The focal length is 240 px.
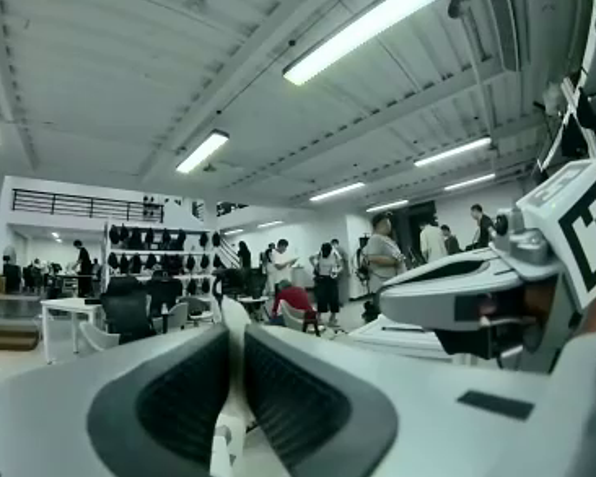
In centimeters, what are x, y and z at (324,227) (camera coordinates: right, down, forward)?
(58.5, -24.2, 546.4)

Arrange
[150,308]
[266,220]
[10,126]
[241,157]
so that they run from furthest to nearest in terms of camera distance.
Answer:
[266,220] > [241,157] > [150,308] > [10,126]

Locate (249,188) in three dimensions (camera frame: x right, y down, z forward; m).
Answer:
(-0.914, -0.981, 4.657)

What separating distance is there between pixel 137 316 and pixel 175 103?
2325 millimetres

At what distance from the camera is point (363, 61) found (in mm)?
1954

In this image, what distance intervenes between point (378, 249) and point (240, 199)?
277.2cm

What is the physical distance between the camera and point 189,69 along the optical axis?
1.66 meters

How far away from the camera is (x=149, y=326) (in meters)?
2.26

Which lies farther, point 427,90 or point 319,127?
point 319,127

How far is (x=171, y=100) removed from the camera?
200.5cm

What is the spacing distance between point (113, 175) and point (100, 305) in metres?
2.60

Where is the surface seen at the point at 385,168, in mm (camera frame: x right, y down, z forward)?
(1777, -1349, 4873)

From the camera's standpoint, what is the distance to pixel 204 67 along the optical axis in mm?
1692

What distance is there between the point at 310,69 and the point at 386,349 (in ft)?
5.84

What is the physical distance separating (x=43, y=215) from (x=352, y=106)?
6.99m

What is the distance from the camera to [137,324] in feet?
7.08

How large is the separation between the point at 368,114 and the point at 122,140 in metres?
3.12

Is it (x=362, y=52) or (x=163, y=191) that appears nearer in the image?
(x=362, y=52)

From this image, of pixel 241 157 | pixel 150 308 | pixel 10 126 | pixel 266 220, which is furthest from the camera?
pixel 266 220

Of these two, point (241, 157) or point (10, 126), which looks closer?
point (10, 126)

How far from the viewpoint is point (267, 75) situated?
1.97m

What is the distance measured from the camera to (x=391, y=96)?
101.25 inches

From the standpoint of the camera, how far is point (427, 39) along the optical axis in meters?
1.73
